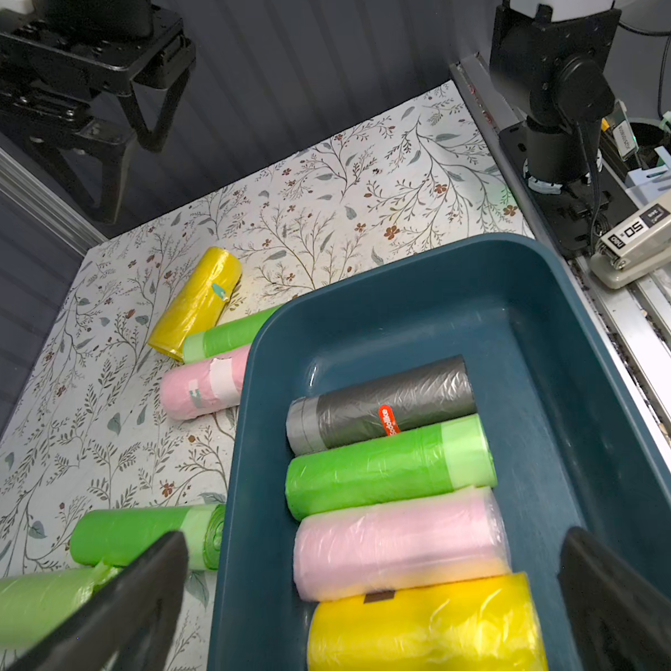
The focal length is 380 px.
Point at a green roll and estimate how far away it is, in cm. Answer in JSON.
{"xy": [432, 459], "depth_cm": 24.3}
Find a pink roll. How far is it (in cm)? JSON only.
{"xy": [435, 539], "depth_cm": 21.1}
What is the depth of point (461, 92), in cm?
53.1
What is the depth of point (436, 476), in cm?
24.0
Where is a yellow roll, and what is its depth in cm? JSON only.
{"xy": [466, 625], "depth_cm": 19.0}
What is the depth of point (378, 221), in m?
0.451
